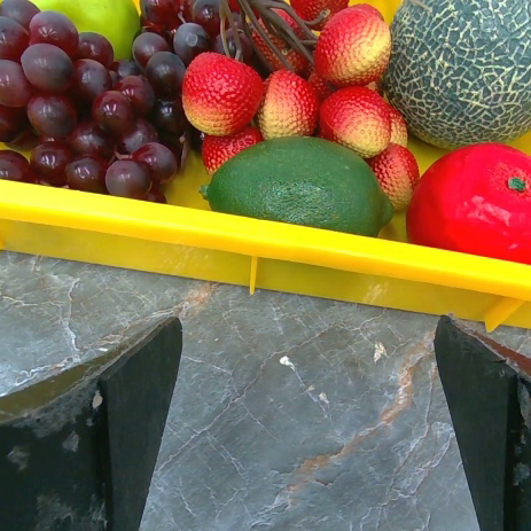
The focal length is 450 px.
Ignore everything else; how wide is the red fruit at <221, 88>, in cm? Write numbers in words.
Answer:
Four centimetres
